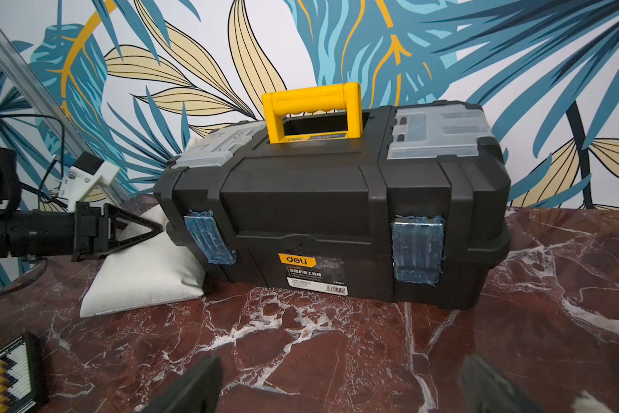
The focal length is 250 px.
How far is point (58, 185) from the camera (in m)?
0.638
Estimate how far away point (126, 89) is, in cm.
53.2
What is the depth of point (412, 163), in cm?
23.4
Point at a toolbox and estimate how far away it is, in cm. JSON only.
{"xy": [357, 202], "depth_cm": 24.6}
